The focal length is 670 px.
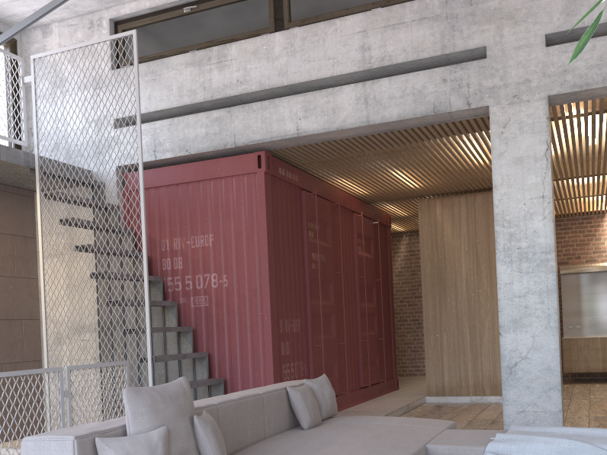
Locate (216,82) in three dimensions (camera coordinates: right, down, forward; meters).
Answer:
(-0.95, -1.57, 7.72)

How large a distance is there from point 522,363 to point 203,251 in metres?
3.70

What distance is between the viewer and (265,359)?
7.18 m

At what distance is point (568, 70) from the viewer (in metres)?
6.20

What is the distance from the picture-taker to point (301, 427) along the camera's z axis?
500cm

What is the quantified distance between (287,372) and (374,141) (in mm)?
2746

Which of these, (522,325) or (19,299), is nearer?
(522,325)

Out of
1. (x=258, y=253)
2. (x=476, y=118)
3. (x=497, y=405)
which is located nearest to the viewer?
(x=476, y=118)

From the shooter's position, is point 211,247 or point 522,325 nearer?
point 522,325

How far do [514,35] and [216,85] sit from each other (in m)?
3.17

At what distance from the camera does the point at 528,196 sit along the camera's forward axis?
20.3 ft

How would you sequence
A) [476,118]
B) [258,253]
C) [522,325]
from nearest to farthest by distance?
1. [522,325]
2. [476,118]
3. [258,253]

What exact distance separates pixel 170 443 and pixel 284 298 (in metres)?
4.41

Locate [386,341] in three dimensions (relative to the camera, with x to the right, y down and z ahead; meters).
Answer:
(1.40, 1.92, 11.14)

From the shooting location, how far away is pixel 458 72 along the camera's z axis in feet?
21.7

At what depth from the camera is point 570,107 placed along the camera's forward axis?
6.62 meters

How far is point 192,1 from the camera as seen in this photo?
8.07 metres

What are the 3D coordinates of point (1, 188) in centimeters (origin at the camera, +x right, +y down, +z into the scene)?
(-350, -43, 805)

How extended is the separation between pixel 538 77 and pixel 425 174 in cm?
304

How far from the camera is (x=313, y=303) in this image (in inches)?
328

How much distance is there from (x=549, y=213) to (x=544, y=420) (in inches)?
74.6

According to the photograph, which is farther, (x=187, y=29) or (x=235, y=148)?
(x=187, y=29)

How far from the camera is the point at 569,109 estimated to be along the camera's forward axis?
21.9 feet
